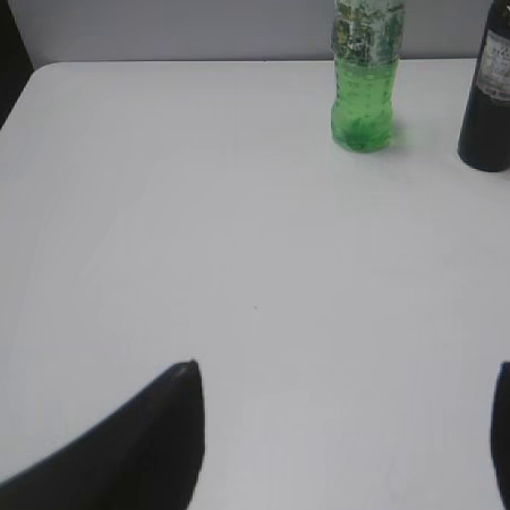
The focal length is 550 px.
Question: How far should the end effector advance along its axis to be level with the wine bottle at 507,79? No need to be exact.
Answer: 0.36 m

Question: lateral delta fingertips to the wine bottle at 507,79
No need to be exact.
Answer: Right by 0.13 m

